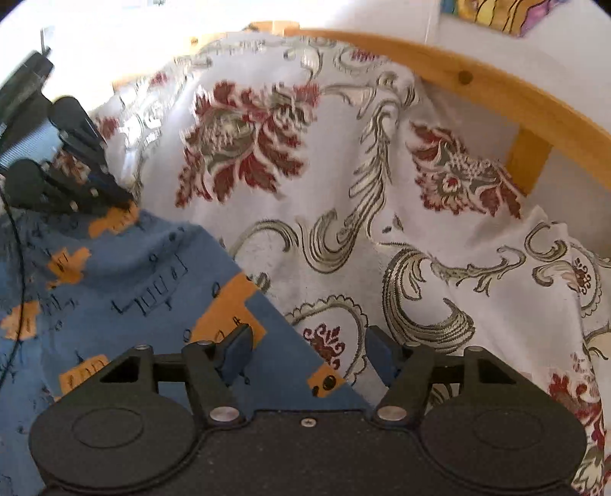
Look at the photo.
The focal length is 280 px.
Quick one: depth of the wooden bed rail near <493, 95> in millimetres?
240 mm
The spot at pixel <493, 448> is how far from the camera in millimetres?
39 mm
In terms of depth, which comes first from the camera: the spot at pixel <482, 298> or the spot at pixel <213, 75>?
the spot at pixel <482, 298>
From where this photo was taken, how far away is the spot at pixel <176, 107> in millimetres?
254 mm
Does the spot at pixel <254, 78> lie beyond 500 mm of the camera? (yes/no)
no
which one is more distant the spot at pixel <230, 104> or the spot at pixel <233, 205>
the spot at pixel <230, 104>
How far off is the wooden bed rail near <493, 95> from the spot at pixel <482, 298> in millimetres?
259 mm
